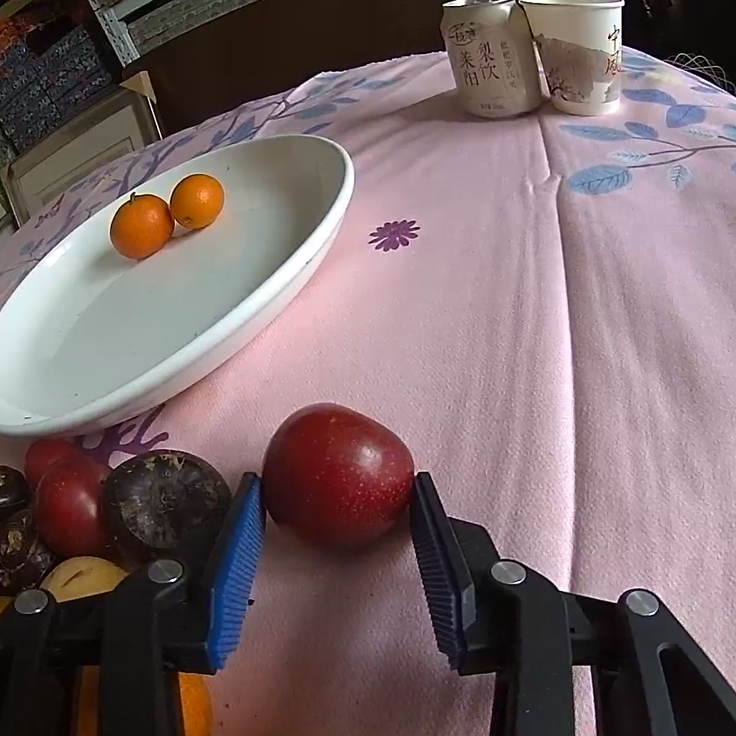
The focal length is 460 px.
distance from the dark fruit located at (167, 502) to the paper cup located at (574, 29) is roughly 33 centimeters
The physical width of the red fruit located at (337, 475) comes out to 4 centimeters.
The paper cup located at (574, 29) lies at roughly 20 centimeters from the camera.
